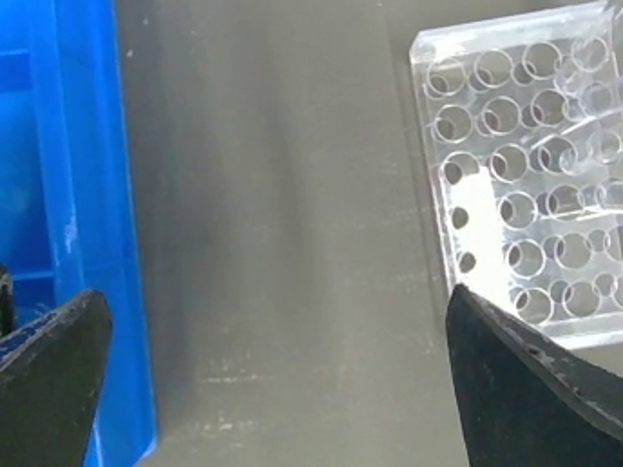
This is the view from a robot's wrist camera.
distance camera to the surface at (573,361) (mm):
106
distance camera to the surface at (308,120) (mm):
314
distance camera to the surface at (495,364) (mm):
118
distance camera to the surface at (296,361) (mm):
316
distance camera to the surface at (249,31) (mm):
314
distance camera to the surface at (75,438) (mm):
125
